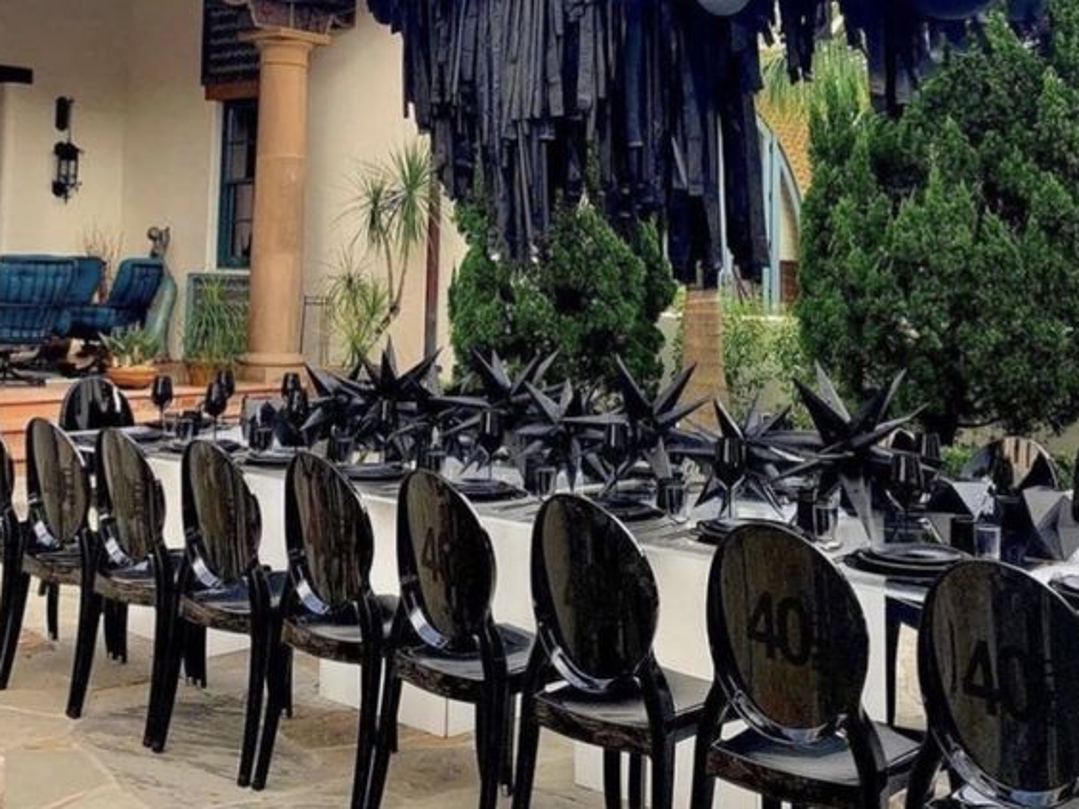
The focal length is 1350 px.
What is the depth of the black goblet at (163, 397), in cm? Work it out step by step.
Edges: (162, 373), (162, 428)
True size ≈ 18.5 cm
Size in the image = 428 - 373 = 55 px
Depth = focal length × true size / size in the image = 1350 × 18.5 / 55 = 454.1 cm
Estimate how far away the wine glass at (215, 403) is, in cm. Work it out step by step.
Edges: (225, 371), (214, 435)
True size ≈ 21.5 cm
Size in the image = √((225 - 214)² + (435 - 371)²) = 65 px
Depth = focal length × true size / size in the image = 1350 × 21.5 / 65 = 446.5 cm
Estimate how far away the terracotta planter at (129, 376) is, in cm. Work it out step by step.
Edges: (108, 376), (157, 371)
True size ≈ 33.2 cm
Size in the image = √((157 - 108)² + (376 - 371)²) = 49 px
Depth = focal length × true size / size in the image = 1350 × 33.2 / 49 = 914.7 cm
